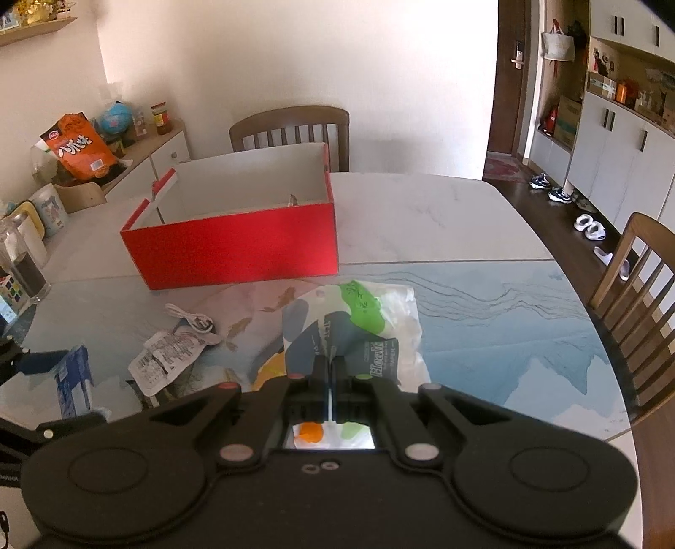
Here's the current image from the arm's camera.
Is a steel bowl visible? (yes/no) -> No.
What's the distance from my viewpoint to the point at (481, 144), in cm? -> Around 113.7 centimetres.
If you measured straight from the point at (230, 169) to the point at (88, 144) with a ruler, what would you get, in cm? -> Around 52.3 centimetres.
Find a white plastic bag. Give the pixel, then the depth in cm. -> (359, 330), 14.0 centimetres
